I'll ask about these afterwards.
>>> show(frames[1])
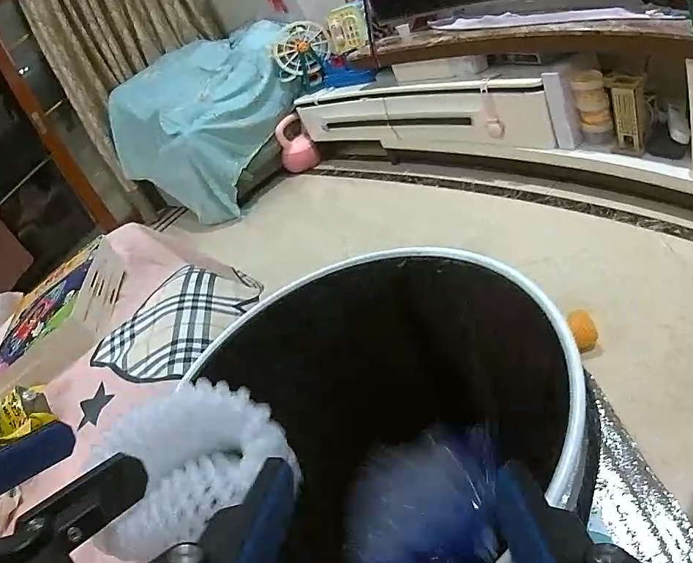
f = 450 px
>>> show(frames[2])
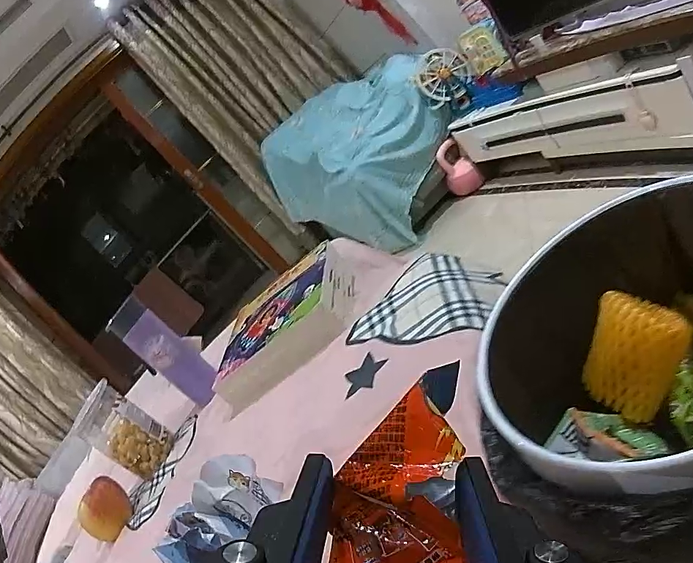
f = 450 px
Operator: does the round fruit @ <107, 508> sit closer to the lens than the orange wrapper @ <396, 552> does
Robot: No
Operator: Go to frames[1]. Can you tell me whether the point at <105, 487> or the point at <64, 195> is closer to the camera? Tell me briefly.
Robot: Looks like the point at <105, 487>.
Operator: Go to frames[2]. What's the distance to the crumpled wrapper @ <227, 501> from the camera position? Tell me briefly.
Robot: Looks like 169 mm.
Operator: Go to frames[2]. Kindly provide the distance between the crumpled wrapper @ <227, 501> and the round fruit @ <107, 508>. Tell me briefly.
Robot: Around 482 mm.
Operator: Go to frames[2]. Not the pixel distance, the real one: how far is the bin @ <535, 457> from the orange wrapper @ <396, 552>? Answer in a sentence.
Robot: My estimate is 78 mm.
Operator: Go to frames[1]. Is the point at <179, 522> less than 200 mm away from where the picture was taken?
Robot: Yes
